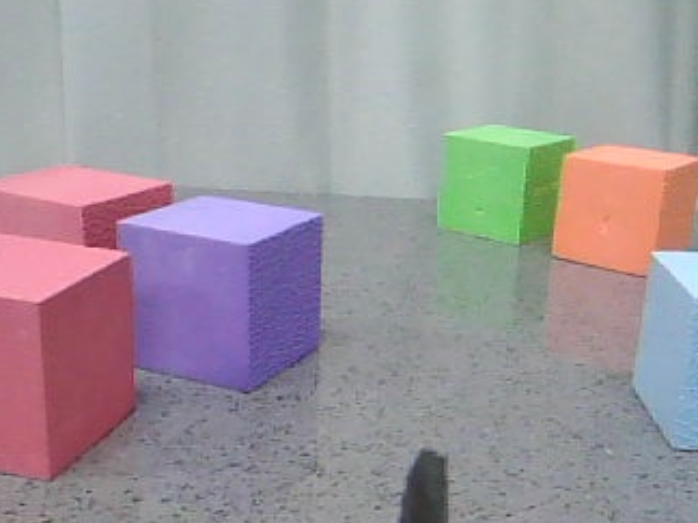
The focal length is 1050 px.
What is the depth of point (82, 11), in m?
0.71
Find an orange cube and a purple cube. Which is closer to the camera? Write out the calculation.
Orange cube: at (630, 199), depth ≈ 58.4 cm
Purple cube: at (227, 270), depth ≈ 39.8 cm
Depths: 39.8 < 58.4
Answer: purple cube
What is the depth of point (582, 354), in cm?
47.3
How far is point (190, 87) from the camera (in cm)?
73.2
